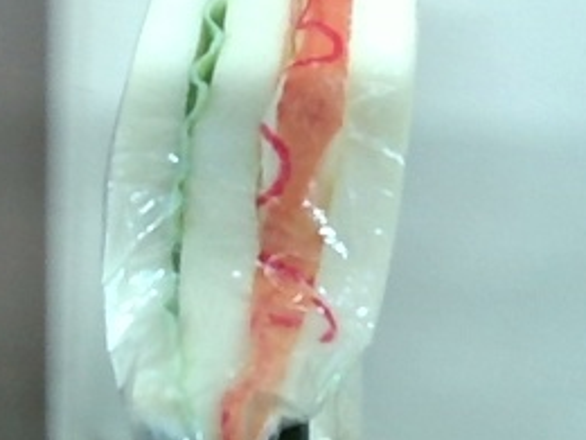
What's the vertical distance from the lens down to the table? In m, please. Approximately 0.313 m
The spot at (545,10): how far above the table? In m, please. Approximately 0.000 m
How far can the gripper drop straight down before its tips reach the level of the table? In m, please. Approximately 0.164 m
